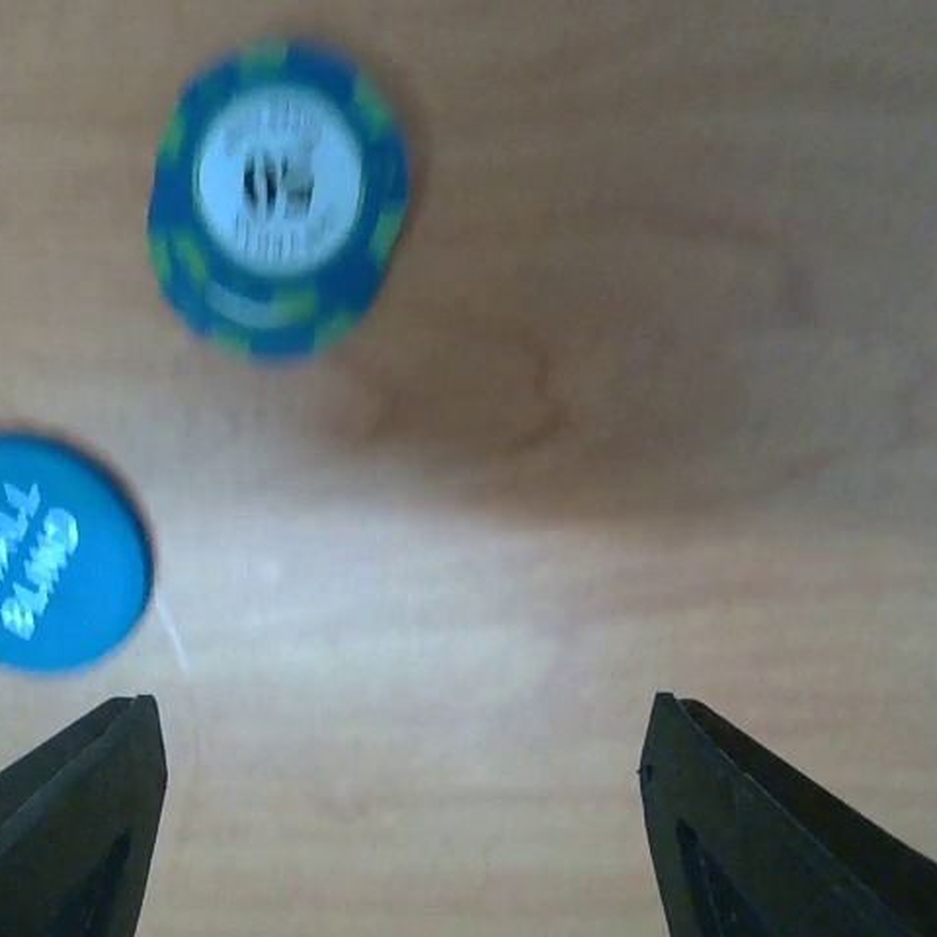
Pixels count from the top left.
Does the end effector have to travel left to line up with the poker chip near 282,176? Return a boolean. true
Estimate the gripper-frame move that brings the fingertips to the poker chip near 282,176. left by 0.8 in, up by 2.4 in and forward by 2.2 in
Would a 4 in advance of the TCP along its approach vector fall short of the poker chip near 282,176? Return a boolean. false
